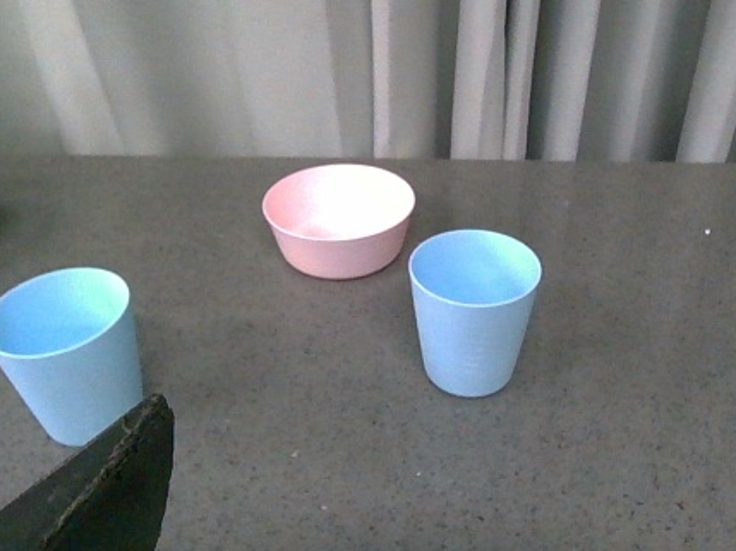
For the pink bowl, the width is 11 cm.
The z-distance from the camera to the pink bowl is 59 cm.
